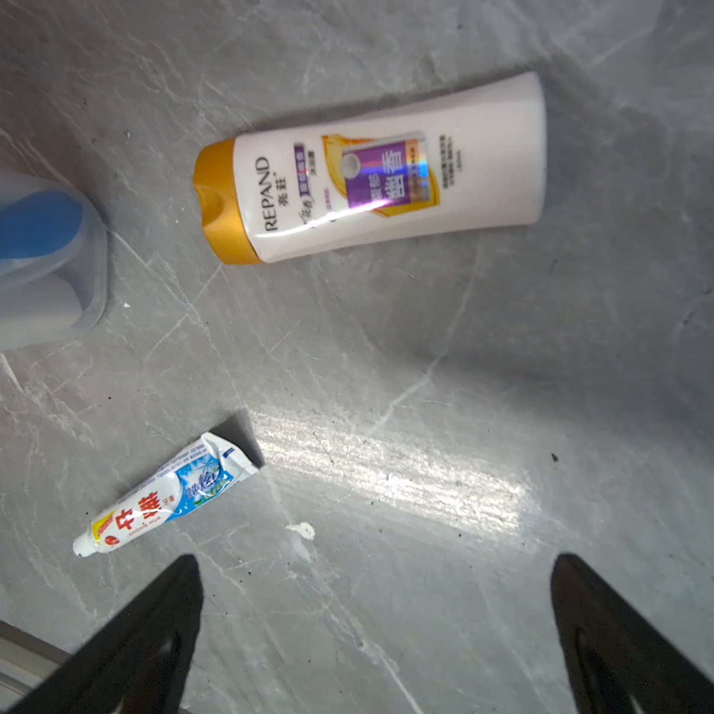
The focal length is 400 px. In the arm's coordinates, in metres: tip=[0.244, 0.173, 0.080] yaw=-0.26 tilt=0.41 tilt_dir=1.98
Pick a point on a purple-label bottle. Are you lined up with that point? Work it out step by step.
Purple-label bottle: at (374, 167)
Going straight down, the gripper lands at: (424, 456)
Error right in the image ≈ -0.012 m
Error up in the image ≈ 0.097 m
Image right, in the arm's axes = (cos(yaw), sin(yaw)) = (cos(-0.26), sin(-0.26)) = (0.966, -0.257)
Image up, in the arm's axes = (-sin(yaw), cos(yaw)) = (0.257, 0.966)
Move = error right * image right + error up * image up = -0.012 * (0.966, -0.257) + 0.097 * (0.257, 0.966) = (0.013, 0.097) m
New position = tip + move = (0.244, 0.173) + (0.013, 0.097) = (0.257, 0.270) m
Distance to move = sqrt(0.013^2 + 0.097^2) = 0.098 m
Lined up (within 0.02 m)? 0.098 >= 0.02, so no
